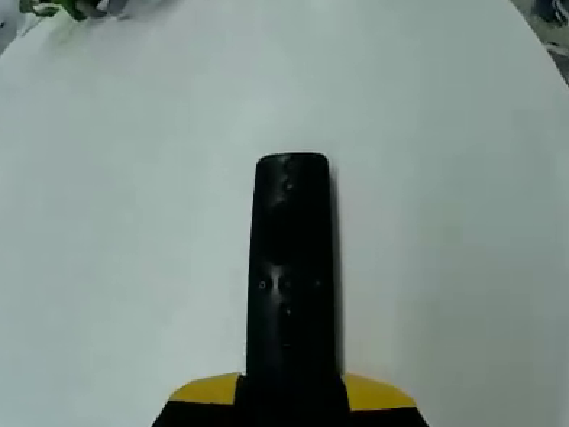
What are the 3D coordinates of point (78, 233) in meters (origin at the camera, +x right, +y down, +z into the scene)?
(-0.142, 0.013, 0.176)

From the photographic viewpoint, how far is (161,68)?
23.5 cm

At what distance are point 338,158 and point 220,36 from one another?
17.3 centimetres

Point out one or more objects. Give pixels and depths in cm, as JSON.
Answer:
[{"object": "white tabletop", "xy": [104, 213], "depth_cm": 17.9}, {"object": "black remote", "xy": [291, 287], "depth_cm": 11.8}]

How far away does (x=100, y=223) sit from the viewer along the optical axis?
17.6 centimetres

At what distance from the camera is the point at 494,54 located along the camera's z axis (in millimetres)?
198

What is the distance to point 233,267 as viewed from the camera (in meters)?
0.153

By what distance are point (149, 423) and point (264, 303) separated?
0.099 meters

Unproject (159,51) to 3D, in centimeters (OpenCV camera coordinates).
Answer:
(-12.2, -15.8, 25.0)

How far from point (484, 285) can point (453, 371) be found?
0.046 metres

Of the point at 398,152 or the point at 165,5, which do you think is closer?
the point at 398,152

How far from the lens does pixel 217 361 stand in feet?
0.439

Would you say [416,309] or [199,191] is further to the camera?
[199,191]

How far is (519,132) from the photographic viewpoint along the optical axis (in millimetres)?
163

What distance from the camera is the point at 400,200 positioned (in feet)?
0.508

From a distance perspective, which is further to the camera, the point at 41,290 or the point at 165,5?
the point at 165,5

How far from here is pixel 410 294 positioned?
13.4cm

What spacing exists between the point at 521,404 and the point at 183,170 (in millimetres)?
240
